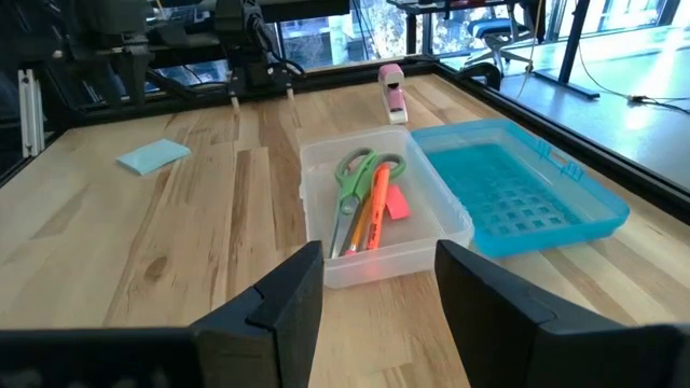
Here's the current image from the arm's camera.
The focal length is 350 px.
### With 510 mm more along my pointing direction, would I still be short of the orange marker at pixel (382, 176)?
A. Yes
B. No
B

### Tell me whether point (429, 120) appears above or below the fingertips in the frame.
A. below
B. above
B

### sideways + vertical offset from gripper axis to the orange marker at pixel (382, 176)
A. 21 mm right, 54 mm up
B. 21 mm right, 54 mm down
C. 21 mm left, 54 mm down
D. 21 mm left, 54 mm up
B

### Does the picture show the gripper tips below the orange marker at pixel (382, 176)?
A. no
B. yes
B

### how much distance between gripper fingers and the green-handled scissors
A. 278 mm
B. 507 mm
A

